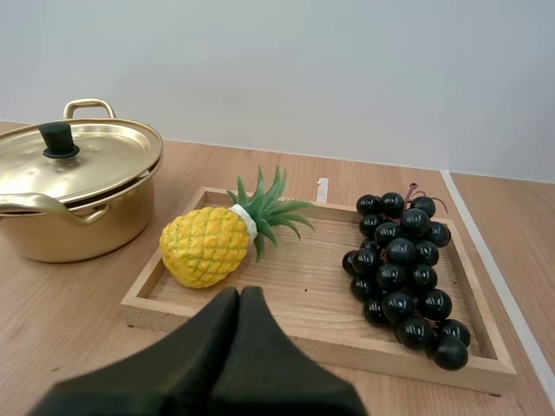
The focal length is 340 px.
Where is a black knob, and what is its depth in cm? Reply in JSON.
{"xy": [56, 133], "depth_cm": 28.1}
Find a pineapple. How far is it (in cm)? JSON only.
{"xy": [205, 243], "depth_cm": 23.5}
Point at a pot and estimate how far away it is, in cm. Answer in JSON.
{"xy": [83, 201], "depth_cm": 25.1}
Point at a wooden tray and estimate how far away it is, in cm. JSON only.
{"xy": [301, 276], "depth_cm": 28.3}
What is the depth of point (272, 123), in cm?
46.4
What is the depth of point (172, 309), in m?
0.233
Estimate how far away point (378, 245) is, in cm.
27.4
